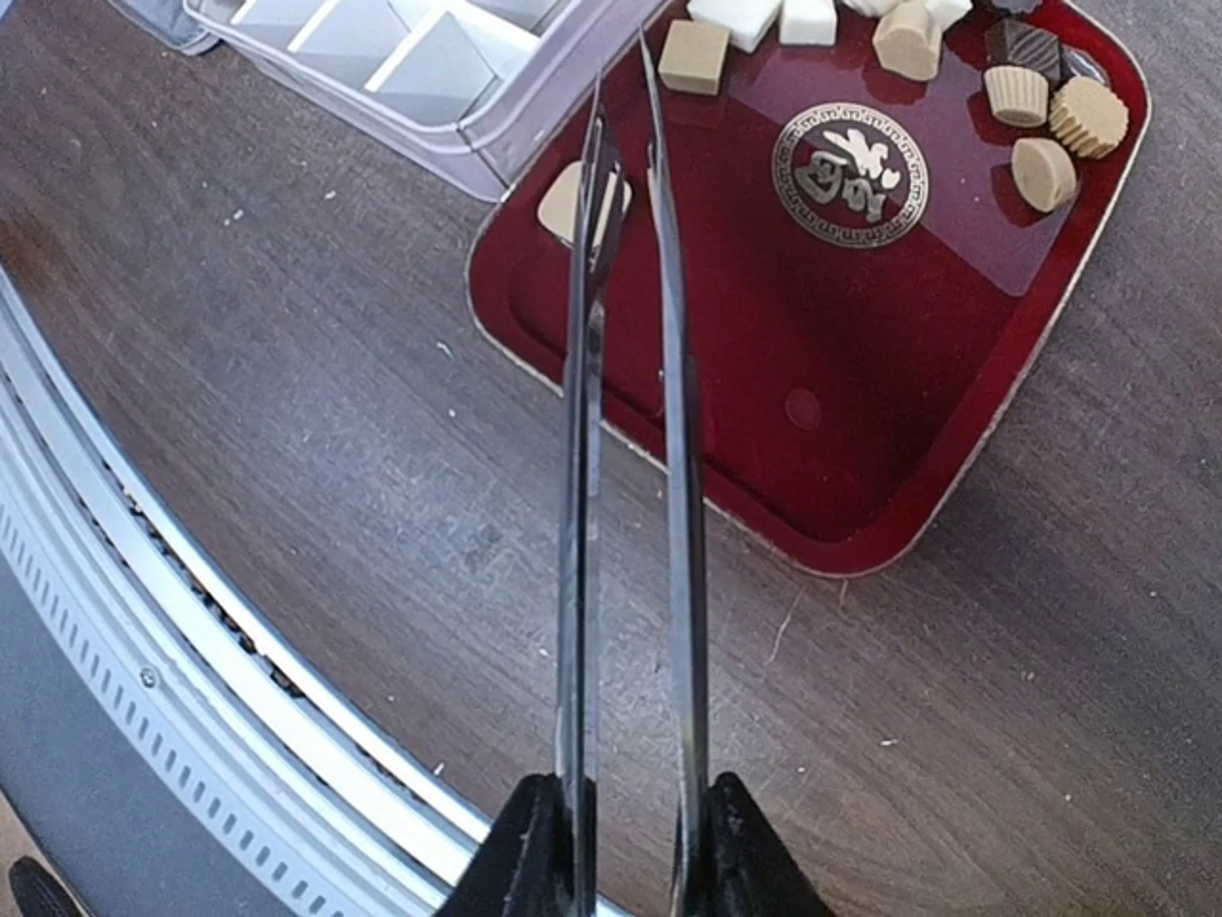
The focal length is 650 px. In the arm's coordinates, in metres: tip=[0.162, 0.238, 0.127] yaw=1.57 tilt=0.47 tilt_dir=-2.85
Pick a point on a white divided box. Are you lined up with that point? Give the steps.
White divided box: at (461, 85)
Going straight down, the gripper lands at: (681, 629)
Error right in the image ≈ -0.070 m
Error up in the image ≈ 0.189 m
Image right, in the arm's axes = (cos(yaw), sin(yaw)) = (cos(1.57), sin(1.57)) = (0.001, 1.000)
Image up, in the arm's axes = (-sin(yaw), cos(yaw)) = (-1.000, 0.001)
Move = error right * image right + error up * image up = -0.070 * (0.001, 1.000) + 0.189 * (-1.000, 0.001) = (-0.189, -0.070) m
Goal = tip + move = (0.162, 0.238) + (-0.189, -0.070) = (-0.027, 0.168) m
Distance to move = sqrt((-0.189)^2 + (-0.070)^2) = 0.202 m
Lined up (within 0.02 m)? 0.202 >= 0.02, so no
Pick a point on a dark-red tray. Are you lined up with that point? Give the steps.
Dark-red tray: at (863, 371)
Going straight down, the gripper lands at: (681, 629)
Error right in the image ≈ 0.061 m
Error up in the image ≈ 0.083 m
Image right, in the arm's axes = (cos(yaw), sin(yaw)) = (cos(1.57), sin(1.57)) = (0.001, 1.000)
Image up, in the arm's axes = (-sin(yaw), cos(yaw)) = (-1.000, 0.001)
Move = error right * image right + error up * image up = 0.061 * (0.001, 1.000) + 0.083 * (-1.000, 0.001) = (-0.083, 0.061) m
Goal = tip + move = (0.162, 0.238) + (-0.083, 0.061) = (0.079, 0.299) m
Distance to move = sqrt((-0.083)^2 + 0.061^2) = 0.103 m
Lined up (within 0.02 m)? 0.103 >= 0.02, so no
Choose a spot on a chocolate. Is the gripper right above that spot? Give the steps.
Chocolate: at (1024, 46)
Going straight down, the gripper lands at: (681, 629)
Error right in the image ≈ 0.135 m
Error up in the image ≈ 0.201 m
Image right, in the arm's axes = (cos(yaw), sin(yaw)) = (cos(1.57), sin(1.57)) = (0.001, 1.000)
Image up, in the arm's axes = (-sin(yaw), cos(yaw)) = (-1.000, 0.001)
Move = error right * image right + error up * image up = 0.135 * (0.001, 1.000) + 0.201 * (-1.000, 0.001) = (-0.201, 0.135) m
Goal = tip + move = (0.162, 0.238) + (-0.201, 0.135) = (-0.039, 0.373) m
Distance to move = sqrt((-0.201)^2 + 0.135^2) = 0.242 m
Lined up (within 0.02 m)? 0.242 >= 0.02, so no
